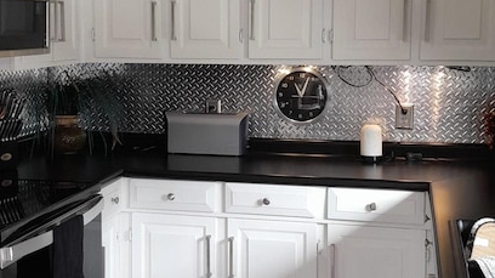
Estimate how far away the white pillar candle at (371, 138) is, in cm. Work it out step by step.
Endpoints: (371, 122), (371, 159)
Actual size ≈ 17.0 cm
Size in pixels = 159 − 122 = 37 px
Focal length ≈ 760 px
Depth = focal length × actual size ÷ size in pixels = 760 × 17.0 ÷ 37 = 349.2 cm
